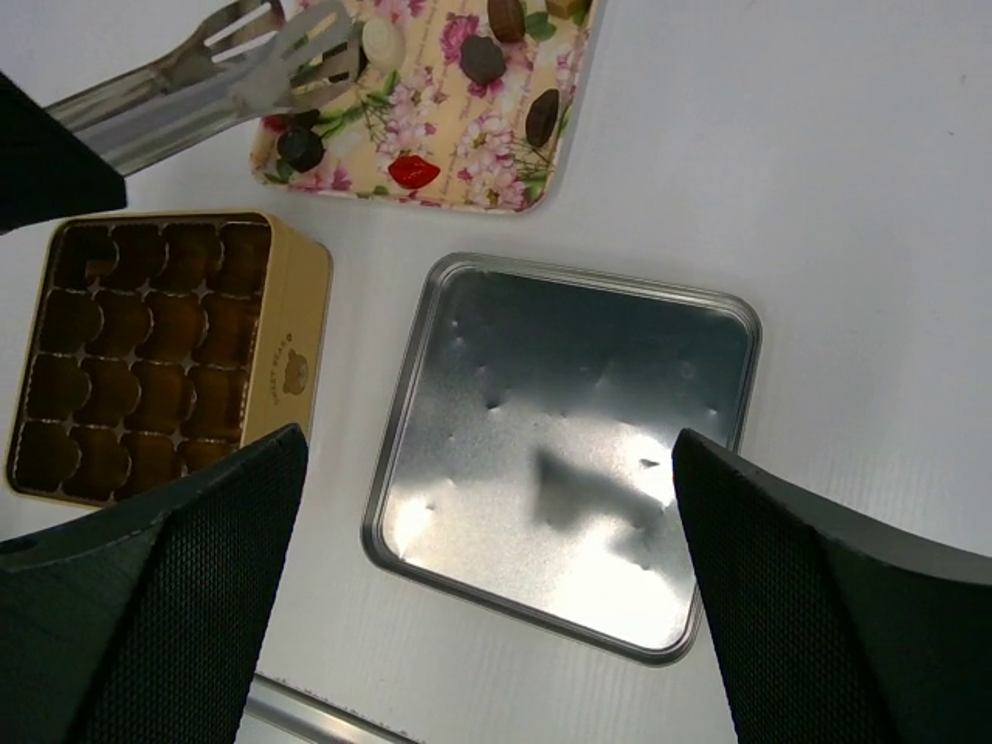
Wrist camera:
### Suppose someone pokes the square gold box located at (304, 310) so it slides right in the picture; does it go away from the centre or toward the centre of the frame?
Toward the centre.

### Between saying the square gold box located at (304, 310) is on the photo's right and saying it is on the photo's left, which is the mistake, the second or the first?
The first.

